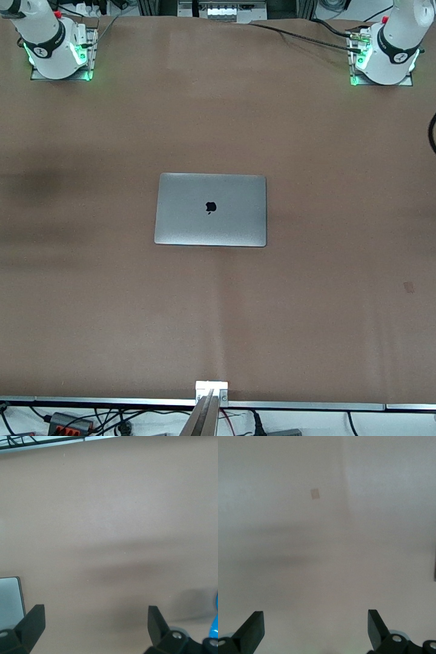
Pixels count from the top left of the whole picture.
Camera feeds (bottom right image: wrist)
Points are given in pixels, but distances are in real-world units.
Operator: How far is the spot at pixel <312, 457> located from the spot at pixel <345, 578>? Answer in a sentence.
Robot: From the spot at pixel <312, 457> to the spot at pixel <345, 578> it is 386 millimetres.
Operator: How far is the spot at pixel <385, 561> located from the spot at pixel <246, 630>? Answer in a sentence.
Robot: From the spot at pixel <385, 561> to the spot at pixel <246, 630> it is 515 millimetres.
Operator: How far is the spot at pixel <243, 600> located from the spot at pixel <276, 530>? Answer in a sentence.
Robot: From the spot at pixel <243, 600> to the spot at pixel <276, 530> it is 295 millimetres.
